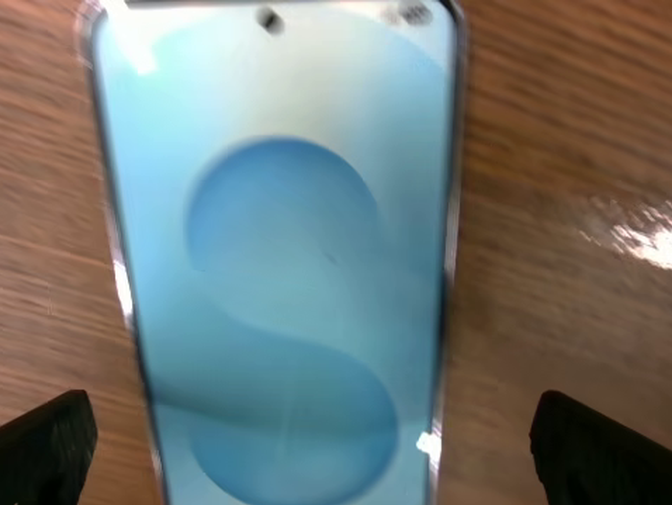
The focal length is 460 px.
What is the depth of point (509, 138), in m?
0.10
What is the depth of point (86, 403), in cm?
9.3
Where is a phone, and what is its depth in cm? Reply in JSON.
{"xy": [279, 104], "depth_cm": 9.3}
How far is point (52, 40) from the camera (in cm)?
9.1
